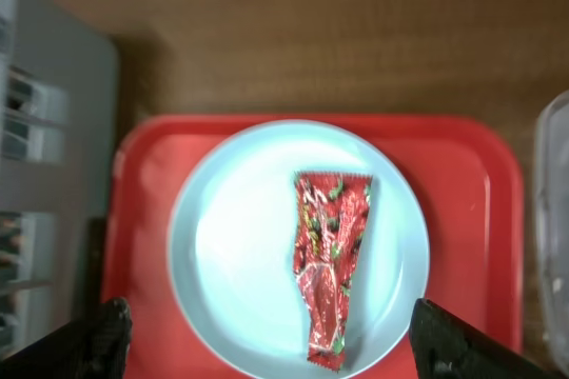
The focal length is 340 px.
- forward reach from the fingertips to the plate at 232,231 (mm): 158
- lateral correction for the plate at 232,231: left
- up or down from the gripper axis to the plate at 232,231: down
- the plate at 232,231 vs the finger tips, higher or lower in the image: higher
